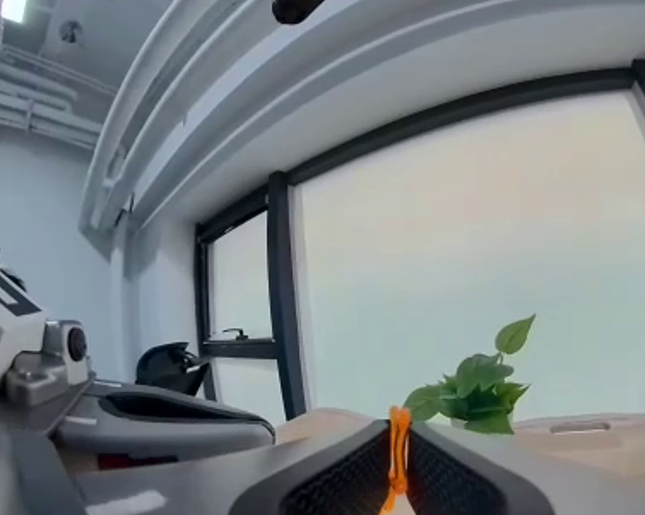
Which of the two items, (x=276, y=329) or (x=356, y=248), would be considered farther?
(x=276, y=329)

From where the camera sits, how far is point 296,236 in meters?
1.337

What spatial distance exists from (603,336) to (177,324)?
2.210m

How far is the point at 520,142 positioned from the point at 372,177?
0.605 meters

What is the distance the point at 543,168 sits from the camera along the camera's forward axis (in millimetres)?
647

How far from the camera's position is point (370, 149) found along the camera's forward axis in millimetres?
1108

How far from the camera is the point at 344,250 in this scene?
1.137 metres

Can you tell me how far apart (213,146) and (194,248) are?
805 millimetres

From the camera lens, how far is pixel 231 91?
1124 millimetres

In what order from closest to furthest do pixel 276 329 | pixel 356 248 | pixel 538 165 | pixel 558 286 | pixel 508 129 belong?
pixel 558 286, pixel 538 165, pixel 508 129, pixel 356 248, pixel 276 329

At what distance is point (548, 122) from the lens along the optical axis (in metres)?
0.648

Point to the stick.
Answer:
(389, 502)

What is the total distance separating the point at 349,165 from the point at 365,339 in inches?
30.76

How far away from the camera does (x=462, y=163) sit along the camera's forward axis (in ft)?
2.766

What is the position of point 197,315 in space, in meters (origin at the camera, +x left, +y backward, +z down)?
(0.887, -1.820, 0.377)

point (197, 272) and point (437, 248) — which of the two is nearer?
point (437, 248)

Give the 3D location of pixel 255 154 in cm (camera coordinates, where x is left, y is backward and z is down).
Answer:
(31.8, -122.8, -46.9)

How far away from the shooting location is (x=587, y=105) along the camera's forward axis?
55.3 cm
